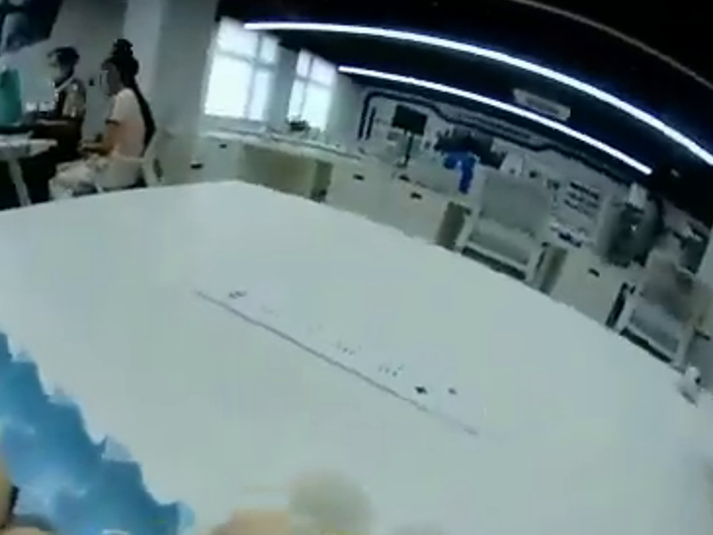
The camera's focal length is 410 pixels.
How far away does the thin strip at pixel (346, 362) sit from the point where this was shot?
33.6 cm.
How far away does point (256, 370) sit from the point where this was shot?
29.0 cm.
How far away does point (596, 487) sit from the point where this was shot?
26.4 cm.
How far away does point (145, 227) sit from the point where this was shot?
54.6 cm.
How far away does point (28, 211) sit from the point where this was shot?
51.8 cm.
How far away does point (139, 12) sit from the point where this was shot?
331.0 cm.
